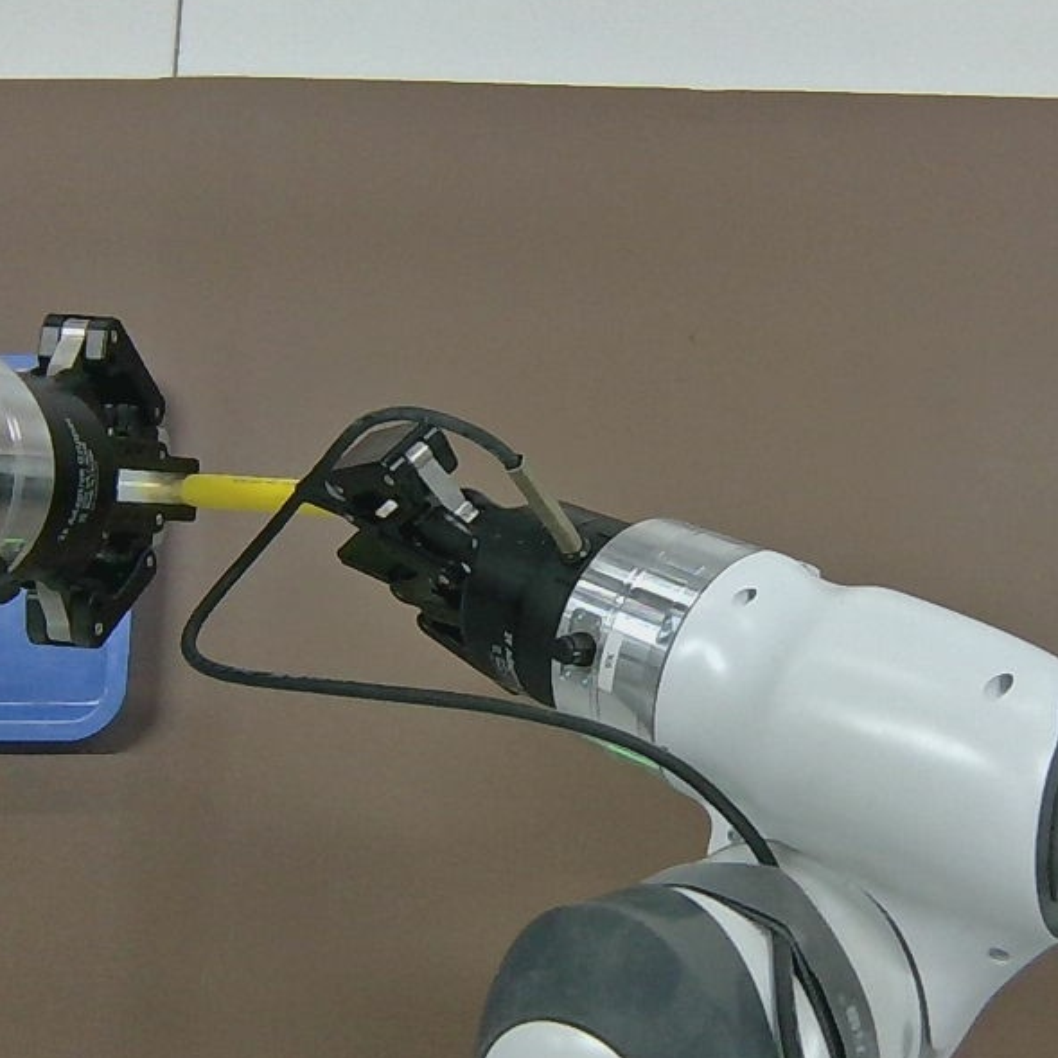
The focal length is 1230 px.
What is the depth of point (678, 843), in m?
0.853
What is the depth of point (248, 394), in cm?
89.5
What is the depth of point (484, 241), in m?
0.919
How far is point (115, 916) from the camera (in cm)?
83.3
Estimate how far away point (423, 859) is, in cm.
84.9
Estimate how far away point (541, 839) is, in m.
0.853
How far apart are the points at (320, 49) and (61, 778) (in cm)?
56.6
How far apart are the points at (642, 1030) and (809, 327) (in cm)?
67.5
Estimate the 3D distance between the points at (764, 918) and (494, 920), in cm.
54.3
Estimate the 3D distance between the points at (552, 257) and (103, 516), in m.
0.532
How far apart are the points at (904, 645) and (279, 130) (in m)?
0.764
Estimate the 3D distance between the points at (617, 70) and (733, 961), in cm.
77.6
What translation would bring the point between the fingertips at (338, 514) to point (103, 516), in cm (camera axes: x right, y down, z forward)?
-5.3, 0.5, -11.4
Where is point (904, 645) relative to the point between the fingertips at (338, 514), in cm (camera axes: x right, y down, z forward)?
22.2, 4.7, -19.9
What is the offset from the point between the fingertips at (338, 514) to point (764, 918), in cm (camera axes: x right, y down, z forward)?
18.1, 12.3, -21.0
